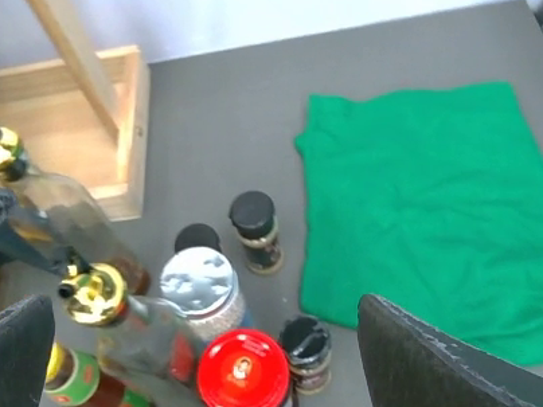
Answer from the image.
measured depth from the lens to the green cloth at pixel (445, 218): 0.551m
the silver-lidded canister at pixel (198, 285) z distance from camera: 0.393m
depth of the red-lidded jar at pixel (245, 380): 0.366m
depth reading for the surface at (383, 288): 0.513m
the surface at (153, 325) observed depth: 0.320m
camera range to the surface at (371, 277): 0.519m
